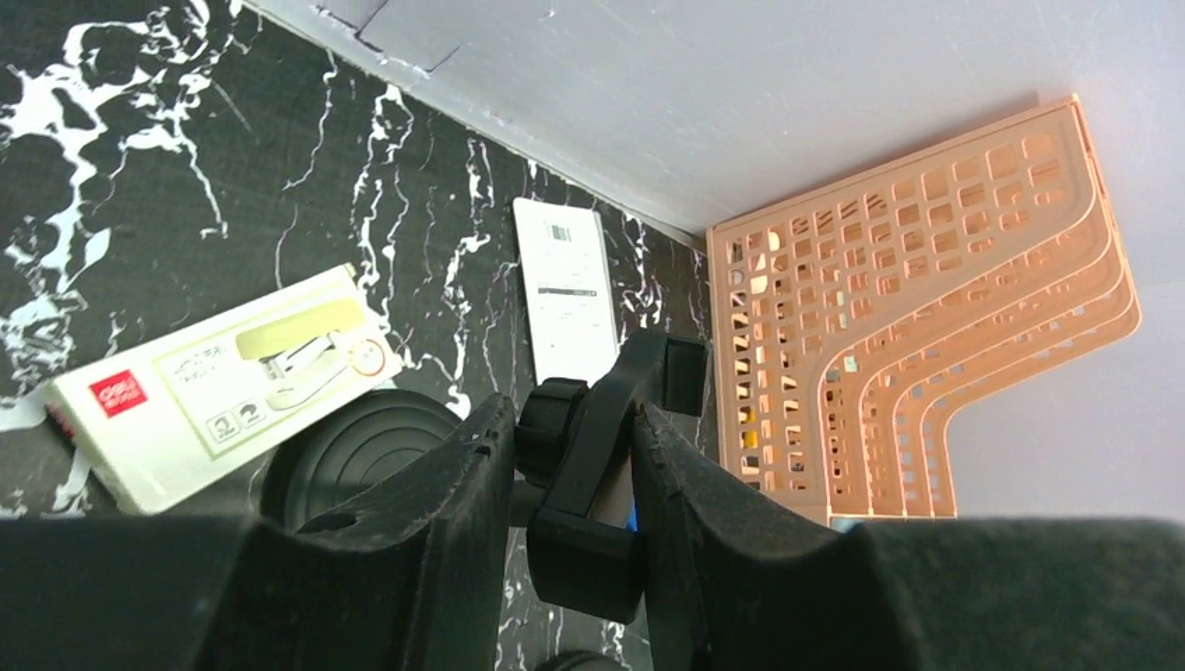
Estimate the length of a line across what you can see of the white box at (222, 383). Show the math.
Real size ≈ 5.3 cm
Endpoints: (194, 326), (258, 455)
Size in pixels = √((258 − 194)² + (455 − 326)²) = 144 px
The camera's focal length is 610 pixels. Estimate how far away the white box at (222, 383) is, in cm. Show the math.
Depth = focal length × real size ÷ size in pixels = 610 × 5.3 ÷ 144 = 22.5 cm
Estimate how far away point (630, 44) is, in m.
0.339
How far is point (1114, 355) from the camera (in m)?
0.677
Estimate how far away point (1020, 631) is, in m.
0.030
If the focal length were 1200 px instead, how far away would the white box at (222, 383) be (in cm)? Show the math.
Depth = focal length × real size ÷ size in pixels = 1200 × 5.3 ÷ 144 = 44.2 cm
